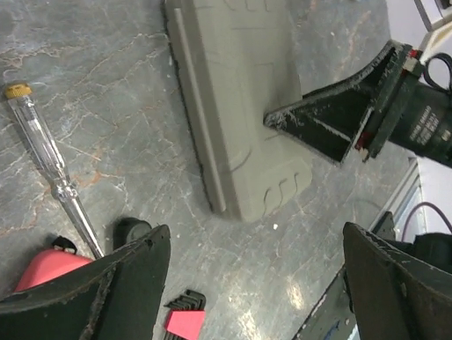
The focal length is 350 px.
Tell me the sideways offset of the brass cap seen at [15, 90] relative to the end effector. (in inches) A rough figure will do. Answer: Left by 5in.
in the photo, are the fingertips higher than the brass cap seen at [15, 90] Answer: No.
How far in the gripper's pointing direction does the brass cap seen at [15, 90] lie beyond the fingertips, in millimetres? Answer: 86mm.
